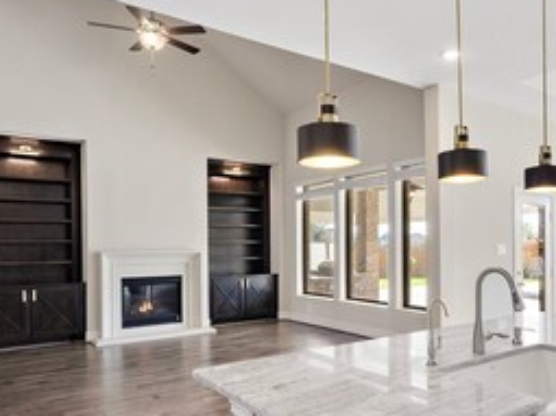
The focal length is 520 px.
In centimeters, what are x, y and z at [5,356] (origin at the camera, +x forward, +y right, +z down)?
(698, -309, 180)

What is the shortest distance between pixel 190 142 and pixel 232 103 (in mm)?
971

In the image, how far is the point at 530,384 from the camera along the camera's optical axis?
2.31 meters

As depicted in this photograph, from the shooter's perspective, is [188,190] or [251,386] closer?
[251,386]

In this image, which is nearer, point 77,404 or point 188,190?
point 77,404

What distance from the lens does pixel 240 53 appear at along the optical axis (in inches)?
329

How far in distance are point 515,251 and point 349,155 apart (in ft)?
14.2

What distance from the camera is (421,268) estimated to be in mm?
6410

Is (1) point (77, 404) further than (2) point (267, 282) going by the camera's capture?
No

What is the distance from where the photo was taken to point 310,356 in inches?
85.6

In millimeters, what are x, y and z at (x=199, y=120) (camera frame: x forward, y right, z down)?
(8642, -1060, -1318)

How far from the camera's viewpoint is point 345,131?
1924mm

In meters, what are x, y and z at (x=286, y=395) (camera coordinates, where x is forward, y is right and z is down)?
(1.64, 0.05, 0.59)

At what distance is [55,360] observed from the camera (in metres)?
6.63

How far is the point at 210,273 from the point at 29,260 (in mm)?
2443

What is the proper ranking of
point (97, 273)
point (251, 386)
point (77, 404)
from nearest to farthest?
point (251, 386) → point (77, 404) → point (97, 273)

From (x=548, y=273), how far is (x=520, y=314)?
3940mm

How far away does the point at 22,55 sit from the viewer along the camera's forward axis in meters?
7.73

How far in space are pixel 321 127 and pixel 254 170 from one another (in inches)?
297

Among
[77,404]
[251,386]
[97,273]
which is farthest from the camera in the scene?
[97,273]

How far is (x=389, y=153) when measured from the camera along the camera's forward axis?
6758 mm

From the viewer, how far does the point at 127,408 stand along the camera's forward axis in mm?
4537

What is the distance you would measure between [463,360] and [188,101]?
7245mm
